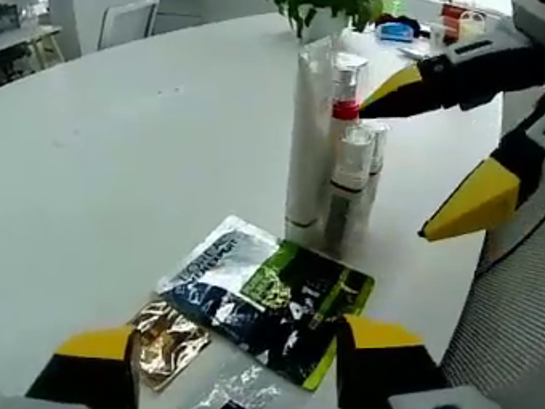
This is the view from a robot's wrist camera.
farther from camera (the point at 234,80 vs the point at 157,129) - The point at 234,80
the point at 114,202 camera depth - 0.361 m
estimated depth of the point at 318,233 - 0.303 m
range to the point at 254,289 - 0.280 m
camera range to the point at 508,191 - 0.124 m
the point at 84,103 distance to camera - 0.588 m
